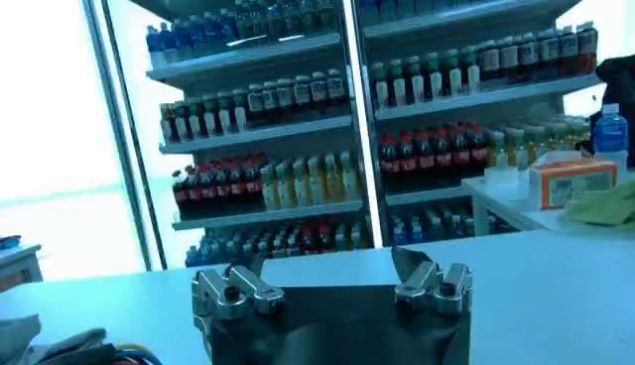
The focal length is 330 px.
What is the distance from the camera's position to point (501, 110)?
3.258ft
